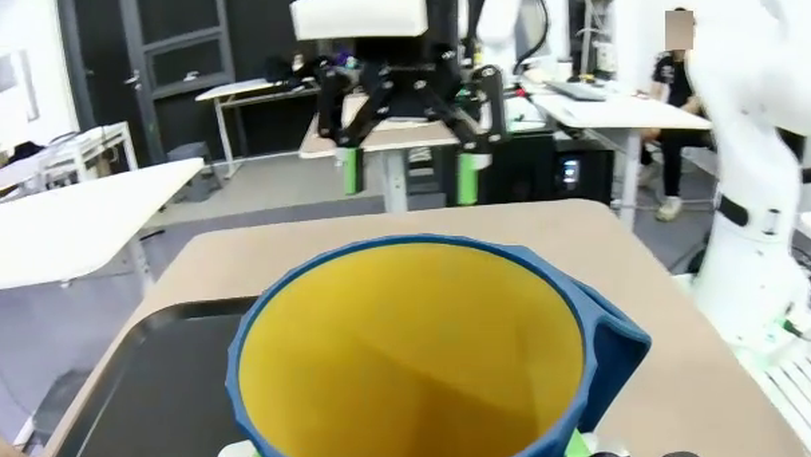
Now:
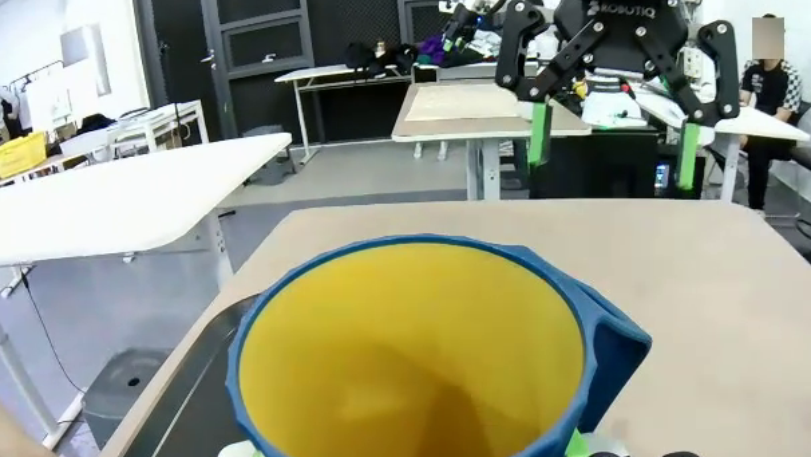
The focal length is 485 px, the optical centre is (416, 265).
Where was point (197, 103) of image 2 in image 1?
[123, 125]
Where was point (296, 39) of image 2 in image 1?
[216, 56]
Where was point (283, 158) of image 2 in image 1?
[207, 175]
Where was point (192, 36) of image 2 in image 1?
[116, 58]
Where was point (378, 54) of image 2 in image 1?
[295, 67]
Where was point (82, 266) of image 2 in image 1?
[21, 294]
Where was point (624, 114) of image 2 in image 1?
[521, 118]
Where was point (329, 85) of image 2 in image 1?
[250, 100]
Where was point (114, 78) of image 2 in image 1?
[42, 103]
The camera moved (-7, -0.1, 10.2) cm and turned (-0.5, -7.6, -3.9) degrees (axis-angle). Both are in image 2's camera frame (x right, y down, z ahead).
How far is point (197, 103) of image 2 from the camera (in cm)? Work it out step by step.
In image 1: (123, 125)
Lens distortion: too large to triangulate
Estimated depth ≈ 353.9 cm
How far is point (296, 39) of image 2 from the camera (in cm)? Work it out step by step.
In image 1: (216, 56)
Lens distortion: too large to triangulate
Estimated depth ≈ 411.6 cm
